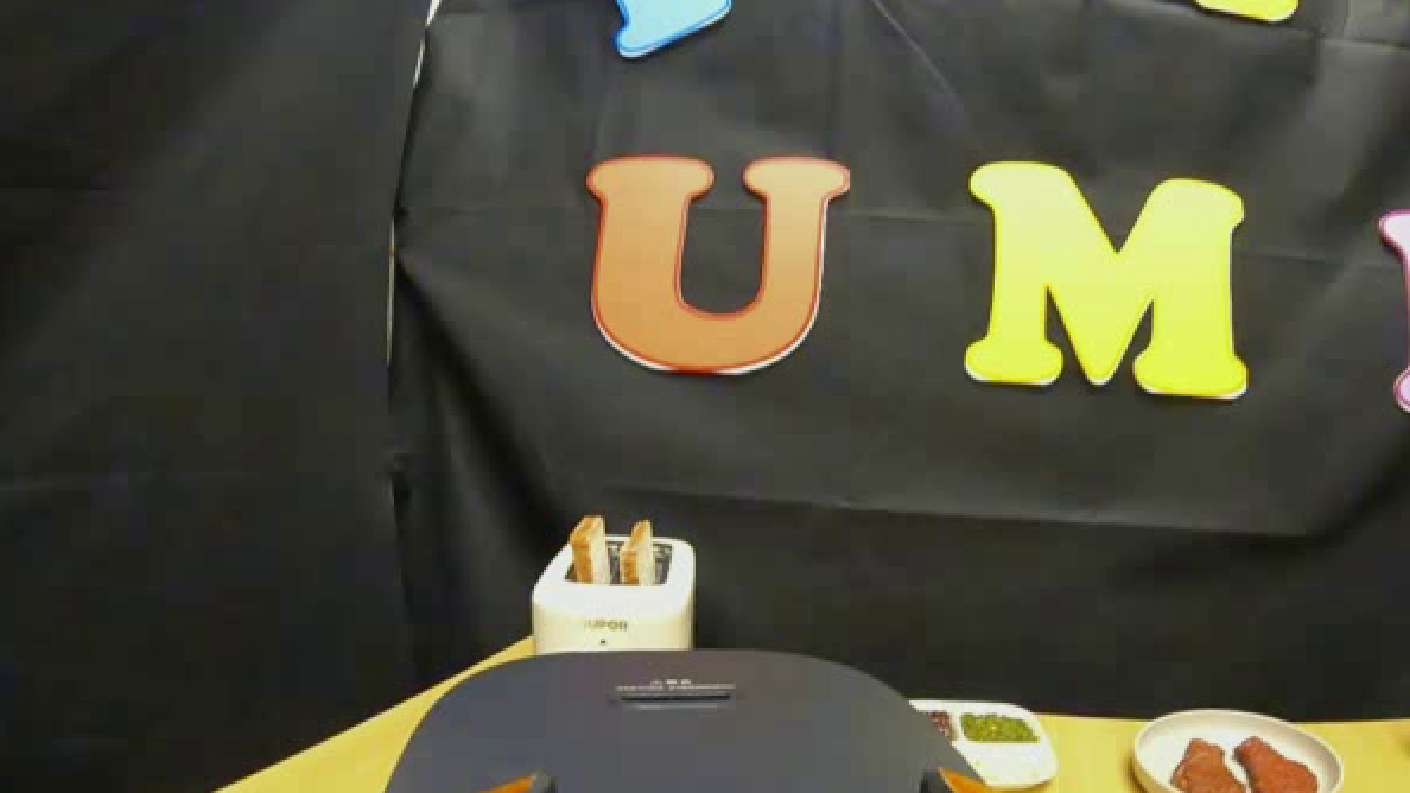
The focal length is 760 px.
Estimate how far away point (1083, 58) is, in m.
0.800
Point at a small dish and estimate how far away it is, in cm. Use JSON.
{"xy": [998, 737], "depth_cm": 65.6}
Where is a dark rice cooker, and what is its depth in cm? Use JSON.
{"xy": [680, 760], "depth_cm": 27.1}
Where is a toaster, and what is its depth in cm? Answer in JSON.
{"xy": [615, 594], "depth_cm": 59.7}
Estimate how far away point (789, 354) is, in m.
0.905
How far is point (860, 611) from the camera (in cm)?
90.9
